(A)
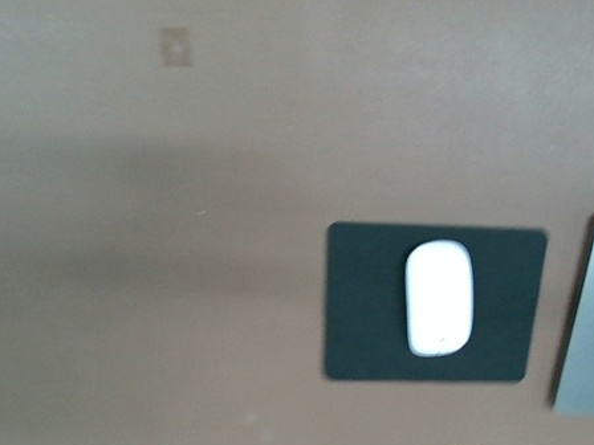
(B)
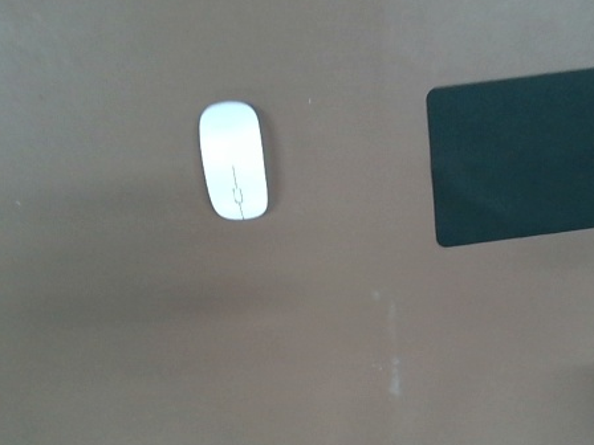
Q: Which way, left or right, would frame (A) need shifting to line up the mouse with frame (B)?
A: left
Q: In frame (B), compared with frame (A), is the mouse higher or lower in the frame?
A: higher
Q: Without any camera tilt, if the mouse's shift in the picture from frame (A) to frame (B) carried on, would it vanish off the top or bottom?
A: top
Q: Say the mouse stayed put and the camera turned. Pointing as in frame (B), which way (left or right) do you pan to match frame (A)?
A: left
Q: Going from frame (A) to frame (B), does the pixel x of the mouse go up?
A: no
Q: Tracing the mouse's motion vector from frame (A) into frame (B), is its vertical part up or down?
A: up
